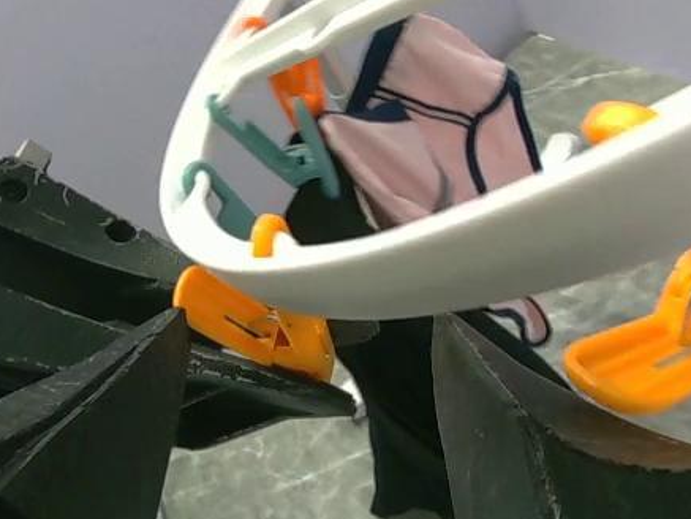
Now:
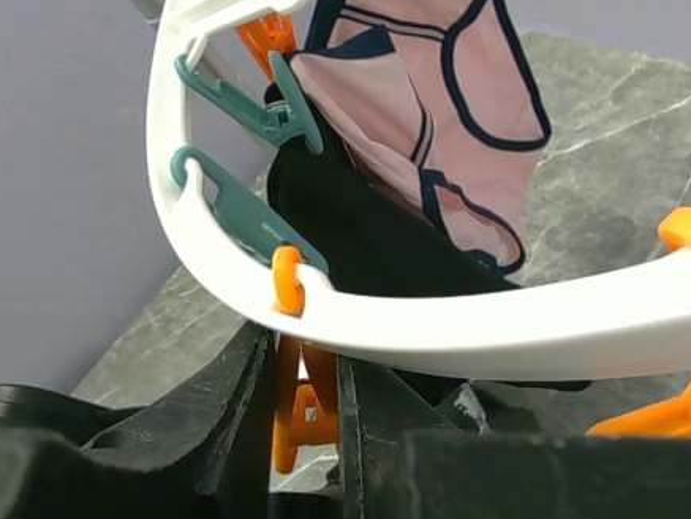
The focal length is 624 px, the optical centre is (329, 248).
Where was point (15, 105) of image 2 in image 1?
[153, 76]
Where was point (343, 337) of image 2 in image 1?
moved
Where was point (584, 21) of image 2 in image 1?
out of view
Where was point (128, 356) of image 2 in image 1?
hidden
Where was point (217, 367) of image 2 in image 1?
on the gripper
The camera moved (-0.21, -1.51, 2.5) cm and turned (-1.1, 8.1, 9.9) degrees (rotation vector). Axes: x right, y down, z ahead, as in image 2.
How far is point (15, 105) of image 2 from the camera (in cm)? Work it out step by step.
Match in image 1: (153, 76)
Lens distortion: small
With the camera's turn undone = (153, 76) rotated by (1.1, -8.1, -9.9) degrees = (22, 96)
Disparity in y = 96 - 105 = -9 px, too small to triangulate
Estimated depth ≈ 63.3 cm
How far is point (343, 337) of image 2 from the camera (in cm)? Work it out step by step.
Match in image 1: it moved, so can't triangulate
Estimated depth ≈ 10.8 cm
